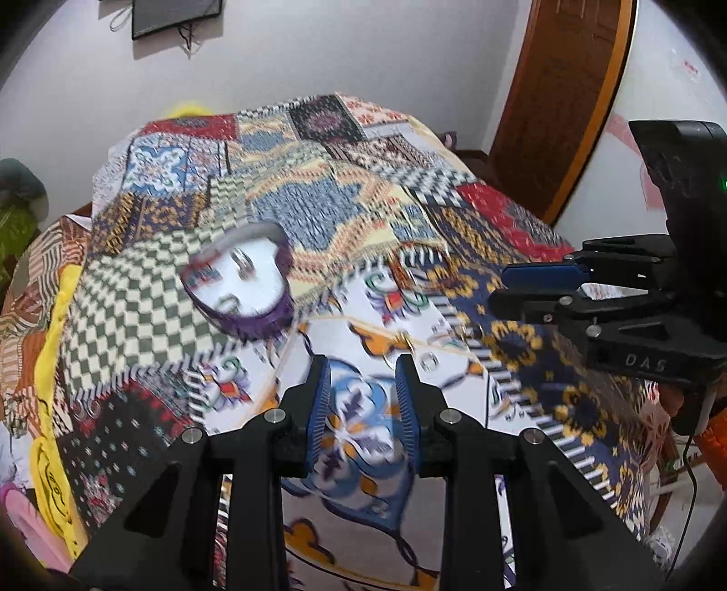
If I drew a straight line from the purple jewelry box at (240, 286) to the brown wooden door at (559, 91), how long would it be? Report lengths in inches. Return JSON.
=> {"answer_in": 80.4}
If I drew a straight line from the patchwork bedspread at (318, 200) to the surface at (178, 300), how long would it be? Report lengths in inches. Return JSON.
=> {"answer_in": 7.2}
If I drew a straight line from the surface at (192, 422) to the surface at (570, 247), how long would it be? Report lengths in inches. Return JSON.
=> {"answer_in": 17.5}
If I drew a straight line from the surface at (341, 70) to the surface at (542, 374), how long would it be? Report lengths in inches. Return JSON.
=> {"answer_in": 59.5}
